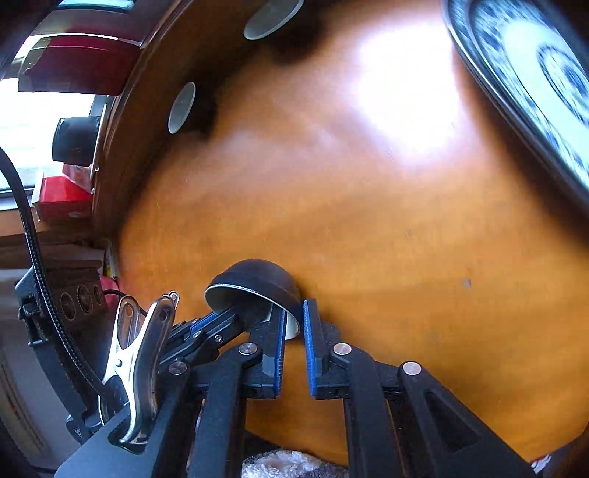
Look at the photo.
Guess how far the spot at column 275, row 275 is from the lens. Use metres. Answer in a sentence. The estimated depth of the spot at column 275, row 275 from the camera is 0.124 m.
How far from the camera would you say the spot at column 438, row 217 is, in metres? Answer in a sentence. The distance between the lens and the spot at column 438, row 217 is 0.088 m.
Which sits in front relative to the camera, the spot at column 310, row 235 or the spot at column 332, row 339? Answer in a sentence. Of the spot at column 310, row 235 and the spot at column 332, row 339, the camera is closer to the spot at column 332, row 339.
